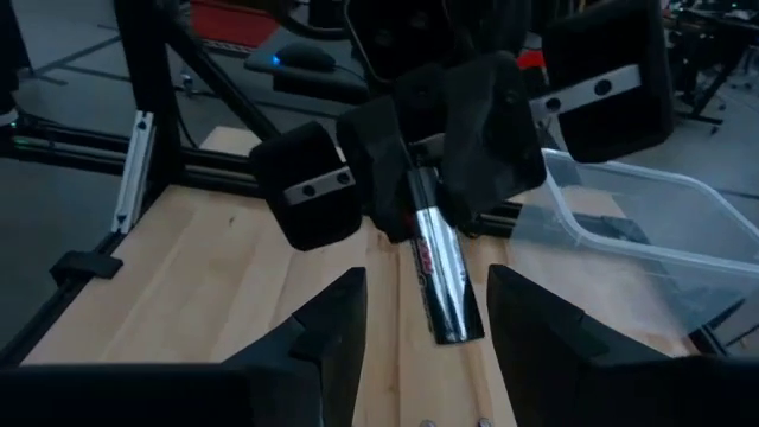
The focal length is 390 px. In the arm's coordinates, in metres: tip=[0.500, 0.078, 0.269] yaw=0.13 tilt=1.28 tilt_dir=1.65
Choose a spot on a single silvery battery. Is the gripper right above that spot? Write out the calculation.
Single silvery battery: at (435, 257)
Going straight down, the gripper lands at: (419, 281)
Error right in the picture: about 0.002 m
Error up in the picture: about -0.001 m
Picture right, in the arm's axes = (cos(yaw), sin(yaw)) = (cos(0.13), sin(0.13)) = (0.992, 0.130)
Picture up, in the arm's axes = (-sin(yaw), cos(yaw)) = (-0.130, 0.992)
Move = error right * picture right + error up * picture up = 0.002 * (0.992, 0.130) + (-0.001) * (-0.130, 0.992) = (0.002, -0.001) m
Target = tip + move = (0.500, 0.078) + (0.002, -0.001) = (0.502, 0.077) m
Distance to move = sqrt(0.002^2 + (-0.001)^2) = 0.002 m
Lined up (within 0.02 m)? 0.002 < 0.02, so yes
